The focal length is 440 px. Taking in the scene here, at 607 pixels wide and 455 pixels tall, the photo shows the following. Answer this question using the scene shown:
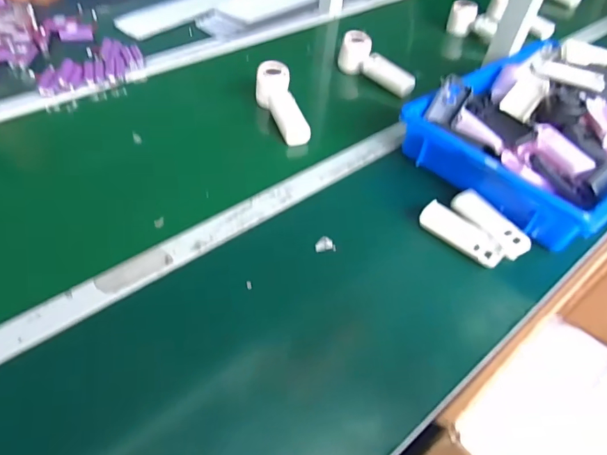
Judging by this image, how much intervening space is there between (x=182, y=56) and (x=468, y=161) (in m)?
0.603

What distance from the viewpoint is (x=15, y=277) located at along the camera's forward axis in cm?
71.5

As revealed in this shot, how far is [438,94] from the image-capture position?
67.7cm

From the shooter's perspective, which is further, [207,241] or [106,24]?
[106,24]

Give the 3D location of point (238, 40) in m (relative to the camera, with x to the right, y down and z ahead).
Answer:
(-0.145, -0.408, 0.932)

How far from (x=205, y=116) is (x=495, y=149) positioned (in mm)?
626

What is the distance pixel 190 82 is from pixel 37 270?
50.3 centimetres

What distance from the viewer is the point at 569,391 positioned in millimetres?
689

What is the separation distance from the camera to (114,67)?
2.585ft

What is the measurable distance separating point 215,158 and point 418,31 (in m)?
0.958

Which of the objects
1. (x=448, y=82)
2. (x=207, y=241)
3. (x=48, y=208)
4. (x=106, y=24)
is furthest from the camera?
(x=106, y=24)

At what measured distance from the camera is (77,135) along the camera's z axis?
82.2 cm

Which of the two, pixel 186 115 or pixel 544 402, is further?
pixel 186 115

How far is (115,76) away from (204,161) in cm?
28.1

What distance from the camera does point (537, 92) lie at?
2.365ft

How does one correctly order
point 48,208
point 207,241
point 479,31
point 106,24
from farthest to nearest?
1. point 479,31
2. point 106,24
3. point 48,208
4. point 207,241

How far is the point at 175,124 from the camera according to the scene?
3.133 feet

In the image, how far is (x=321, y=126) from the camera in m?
1.222

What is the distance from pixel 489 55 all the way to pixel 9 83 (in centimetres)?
89.6

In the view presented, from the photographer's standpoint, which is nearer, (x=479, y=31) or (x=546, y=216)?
(x=546, y=216)

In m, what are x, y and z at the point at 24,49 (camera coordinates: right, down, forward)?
(-0.533, -0.341, 0.781)

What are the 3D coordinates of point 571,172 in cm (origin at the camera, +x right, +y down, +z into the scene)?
(35.1, -7.4, 60.8)

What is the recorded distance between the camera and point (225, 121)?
100.4cm
